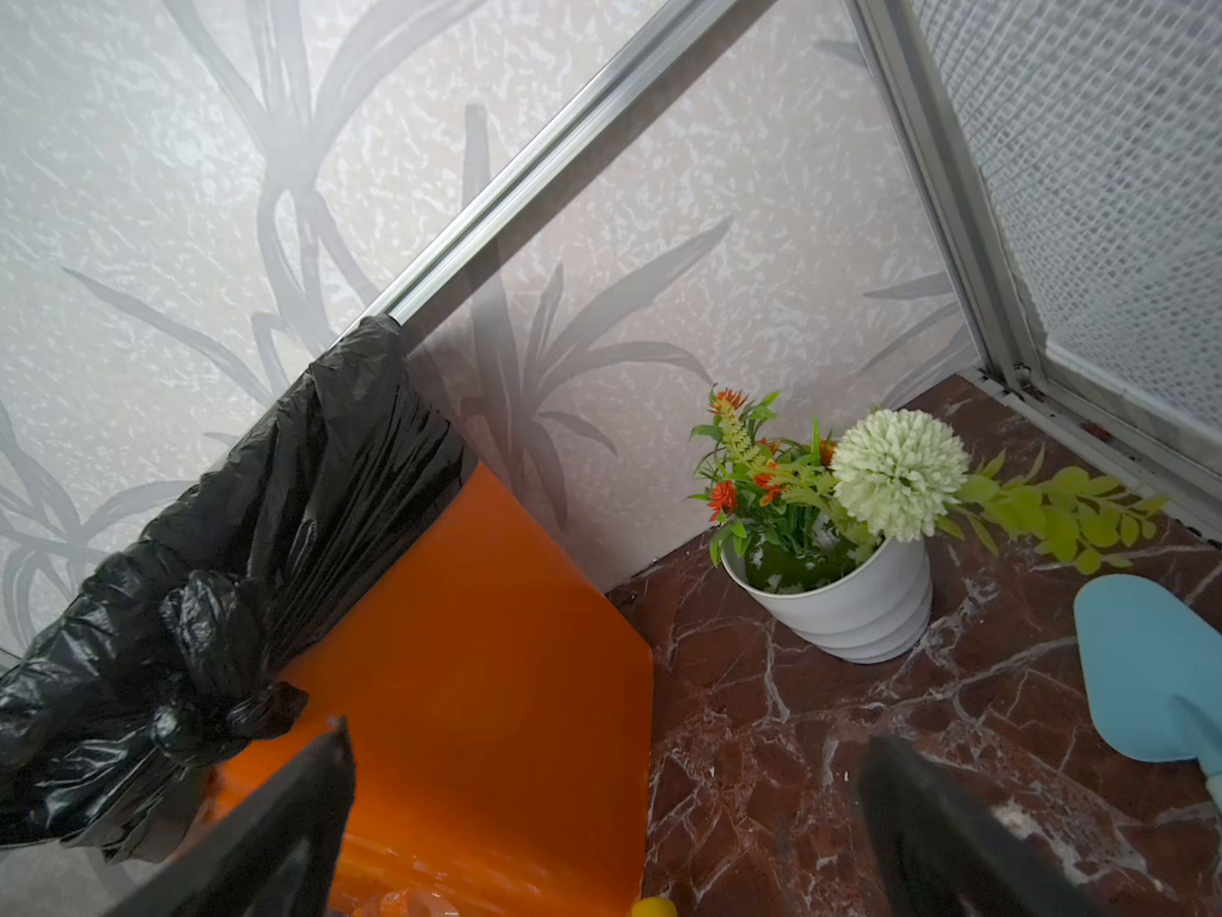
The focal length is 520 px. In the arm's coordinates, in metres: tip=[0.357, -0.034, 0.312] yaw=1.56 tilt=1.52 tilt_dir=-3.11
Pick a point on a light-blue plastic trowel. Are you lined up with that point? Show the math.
Light-blue plastic trowel: pixel (1181, 698)
Spot straight below the gripper: below the image
Error right in the image ≈ 0.152 m
Error up in the image ≈ 0.110 m
Image right, in the arm's axes = (cos(yaw), sin(yaw)) = (cos(1.56), sin(1.56)) = (0.011, 1.000)
Image up, in the arm's axes = (-sin(yaw), cos(yaw)) = (-1.000, 0.011)
Move = error right × image right + error up × image up = 0.152 × (0.011, 1.000) + 0.110 × (-1.000, 0.011) = (-0.108, 0.153) m
New position = tip + move = (0.357, -0.034) + (-0.108, 0.153) = (0.249, 0.119) m
Length of the move = √((-0.108)² + 0.153²) = 0.187 m
Lined up (within 0.02 m)? 0.187 ≥ 0.02, so no
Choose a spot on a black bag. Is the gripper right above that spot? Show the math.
Black bag: pixel (142, 689)
Spot straight below the gripper: below the image
Error right in the image ≈ -0.184 m
Error up in the image ≈ 0.074 m
Image right, in the arm's axes = (cos(yaw), sin(yaw)) = (cos(1.56), sin(1.56)) = (0.011, 1.000)
Image up, in the arm's axes = (-sin(yaw), cos(yaw)) = (-1.000, 0.011)
Move = error right × image right + error up × image up = -0.184 × (0.011, 1.000) + 0.074 × (-1.000, 0.011) = (-0.076, -0.183) m
New position = tip + move = (0.357, -0.034) + (-0.076, -0.183) = (0.281, -0.217) m
Length of the move = √((-0.076)² + (-0.183)²) = 0.198 m
Lined up (within 0.02 m)? 0.198 ≥ 0.02, so no
